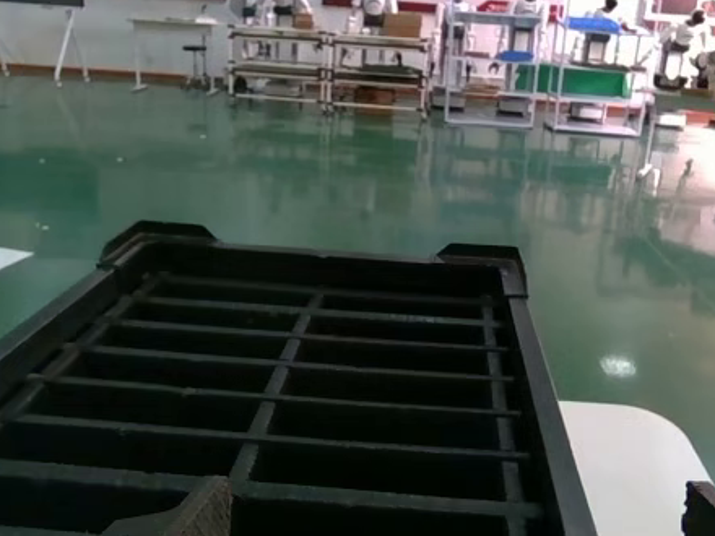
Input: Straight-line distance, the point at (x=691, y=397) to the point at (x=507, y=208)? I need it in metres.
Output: 1.81 meters
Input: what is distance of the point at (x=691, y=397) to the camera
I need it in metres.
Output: 1.95 meters
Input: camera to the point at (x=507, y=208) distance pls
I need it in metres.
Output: 3.59 meters
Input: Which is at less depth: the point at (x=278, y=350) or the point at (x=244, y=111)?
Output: the point at (x=278, y=350)
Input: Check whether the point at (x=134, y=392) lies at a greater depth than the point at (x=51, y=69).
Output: no
